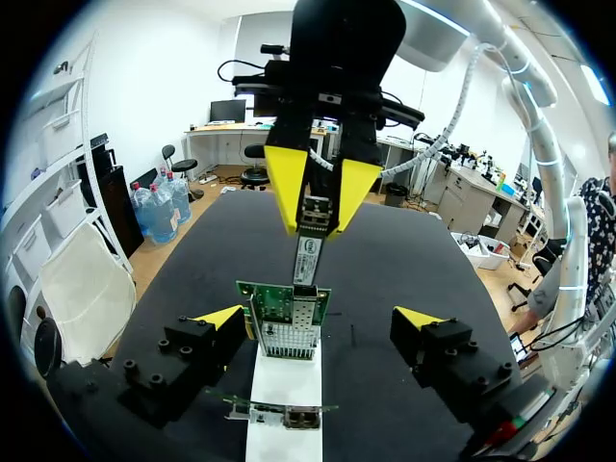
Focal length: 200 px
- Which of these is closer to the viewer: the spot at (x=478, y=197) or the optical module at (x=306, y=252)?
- The optical module at (x=306, y=252).
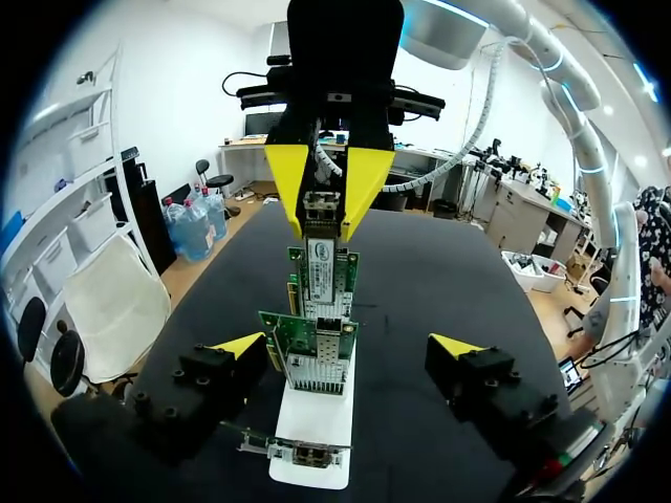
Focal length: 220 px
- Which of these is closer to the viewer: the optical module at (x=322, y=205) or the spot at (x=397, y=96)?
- The optical module at (x=322, y=205).
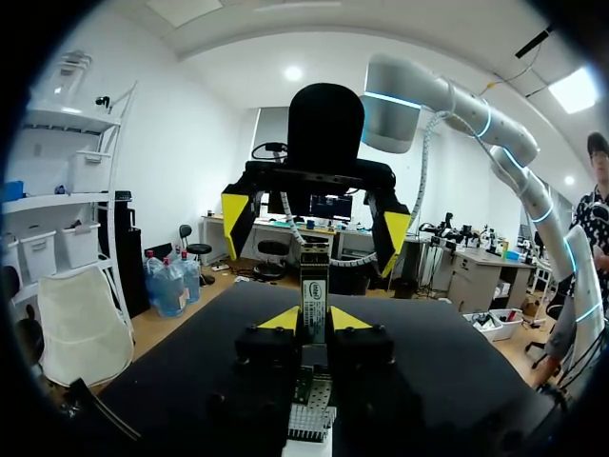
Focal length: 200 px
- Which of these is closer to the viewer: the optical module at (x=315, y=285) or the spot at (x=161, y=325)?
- The optical module at (x=315, y=285).
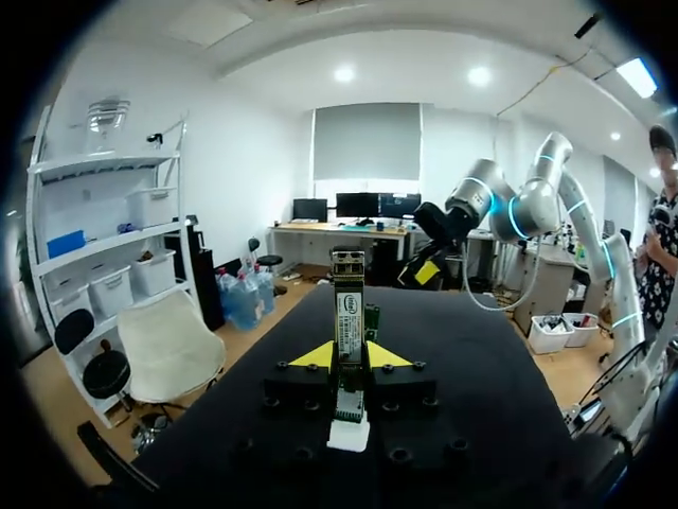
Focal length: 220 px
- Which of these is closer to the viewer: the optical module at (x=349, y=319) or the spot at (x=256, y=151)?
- The optical module at (x=349, y=319).
